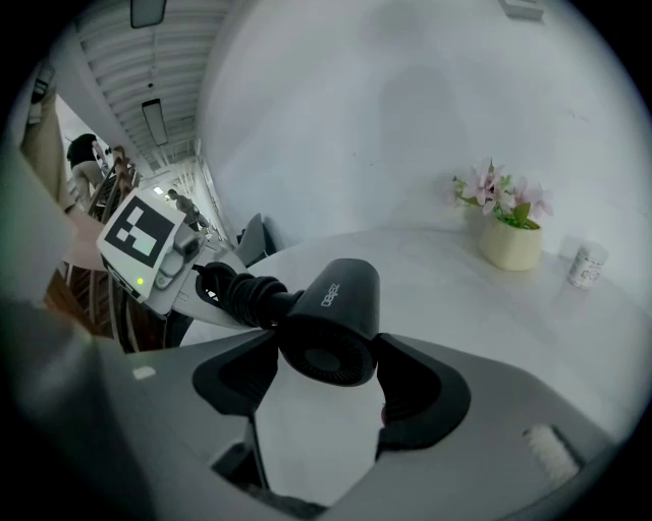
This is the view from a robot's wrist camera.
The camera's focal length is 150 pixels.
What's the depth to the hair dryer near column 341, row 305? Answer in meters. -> 0.088
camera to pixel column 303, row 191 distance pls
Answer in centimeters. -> 68.9
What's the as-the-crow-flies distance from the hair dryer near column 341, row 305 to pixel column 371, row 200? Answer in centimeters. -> 46.6
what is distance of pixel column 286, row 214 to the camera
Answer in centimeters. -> 88.4
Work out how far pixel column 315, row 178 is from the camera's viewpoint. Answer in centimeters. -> 59.7
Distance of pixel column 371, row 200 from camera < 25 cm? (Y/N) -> N
